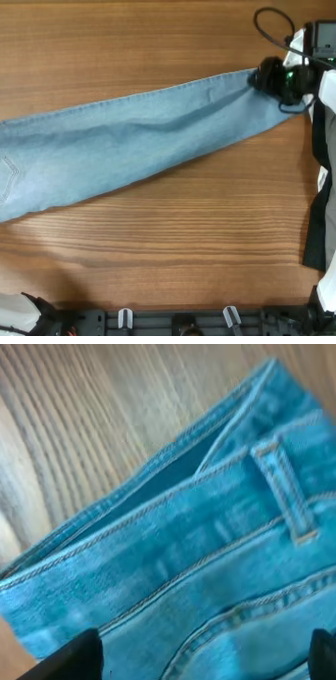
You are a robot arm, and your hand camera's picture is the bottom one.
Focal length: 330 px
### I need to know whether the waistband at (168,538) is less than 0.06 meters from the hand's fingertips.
No

